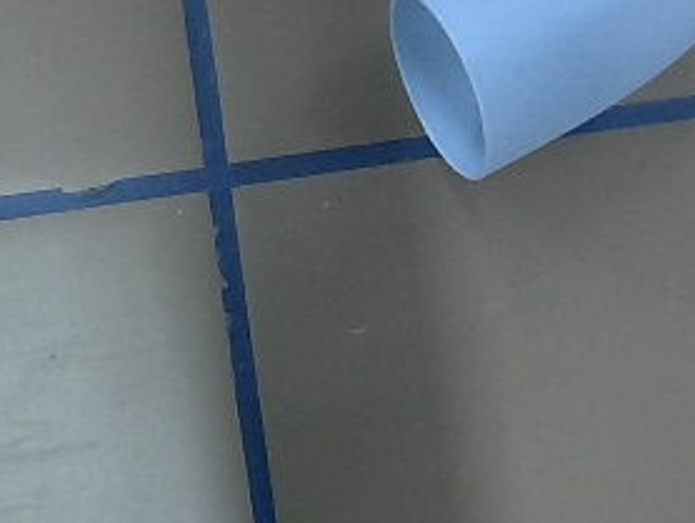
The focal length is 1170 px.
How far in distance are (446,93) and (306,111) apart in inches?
2.25

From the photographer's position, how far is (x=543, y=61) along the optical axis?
41.6 cm

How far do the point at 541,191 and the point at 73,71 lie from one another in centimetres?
19.9

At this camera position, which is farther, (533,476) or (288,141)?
(533,476)

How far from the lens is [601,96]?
43.5cm

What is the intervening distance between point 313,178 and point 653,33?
14.4 centimetres

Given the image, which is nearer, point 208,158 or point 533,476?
point 208,158

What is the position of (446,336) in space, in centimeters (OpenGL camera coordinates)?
(4.2, -3.2, -50.2)

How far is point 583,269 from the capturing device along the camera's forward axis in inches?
19.95

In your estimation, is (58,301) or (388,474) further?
(388,474)

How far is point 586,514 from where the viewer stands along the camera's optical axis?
52.3cm

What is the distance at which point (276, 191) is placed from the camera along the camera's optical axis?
1.584 ft

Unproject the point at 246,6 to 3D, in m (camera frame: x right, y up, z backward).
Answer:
(-0.041, 0.102, -0.470)

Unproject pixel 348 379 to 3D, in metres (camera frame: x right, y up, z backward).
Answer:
(0.000, -0.050, -0.498)

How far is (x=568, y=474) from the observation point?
0.519 meters

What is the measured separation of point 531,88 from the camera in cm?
41.7

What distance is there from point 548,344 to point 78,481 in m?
0.209

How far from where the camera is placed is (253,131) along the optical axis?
47.8 centimetres

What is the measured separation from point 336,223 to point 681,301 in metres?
0.156

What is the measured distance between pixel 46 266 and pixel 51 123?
0.189 feet

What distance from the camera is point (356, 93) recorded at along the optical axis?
48.2 centimetres
